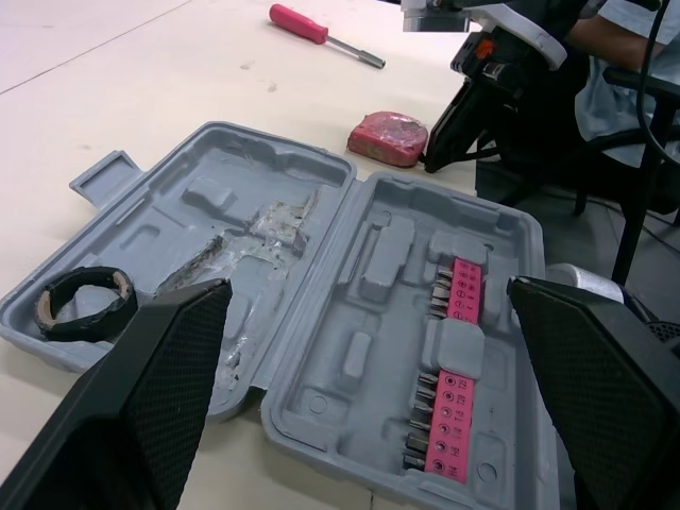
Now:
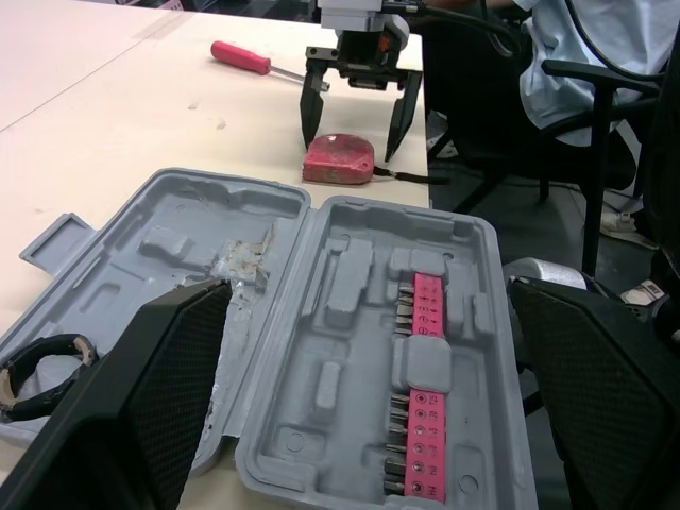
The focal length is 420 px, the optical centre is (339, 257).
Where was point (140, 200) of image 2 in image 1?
[188, 149]
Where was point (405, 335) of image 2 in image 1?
[439, 317]
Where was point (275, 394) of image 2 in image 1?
[304, 355]
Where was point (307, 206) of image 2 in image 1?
[352, 177]
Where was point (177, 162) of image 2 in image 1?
[227, 117]
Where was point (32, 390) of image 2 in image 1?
[69, 315]
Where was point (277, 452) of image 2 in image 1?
[301, 411]
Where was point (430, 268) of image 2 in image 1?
[471, 255]
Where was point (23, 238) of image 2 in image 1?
[71, 171]
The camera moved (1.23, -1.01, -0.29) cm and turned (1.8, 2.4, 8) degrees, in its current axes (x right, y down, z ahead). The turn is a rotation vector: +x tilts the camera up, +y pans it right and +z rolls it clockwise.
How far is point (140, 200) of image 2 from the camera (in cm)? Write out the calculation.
In image 1: (188, 149)
Lens distortion: small
With the camera's turn undone = (188, 149) rotated by (-1.8, -2.4, -8) degrees = (156, 185)
Disparity in x = 156 - 140 = 16 px
Pixels from centre = 156 - 339 = -183 px
Depth = (focal length · move right - pixels from centre · move ahead) / disparity = (420 · 1.23 - (-183) · (-0.29)) / 16 = (516.6 - 53.07) / 16 = 463.53 / 16 = 29.0 cm
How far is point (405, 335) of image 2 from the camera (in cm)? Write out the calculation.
In image 1: (439, 317)
Lens distortion: small
With the camera's turn undone = (439, 317) rotated by (-1.8, -2.4, -8) degrees = (429, 317)
Disparity in x = 429 - 405 = 24 px
Pixels from centre = 429 - 339 = 90 px
Depth = (focal length · move right - pixels from centre · move ahead) / disparity = (420 · 1.23 - 90 · (-0.29)) / 24 = (516.6 - (-26.1)) / 24 = 542.7 / 24 = 22.6 cm
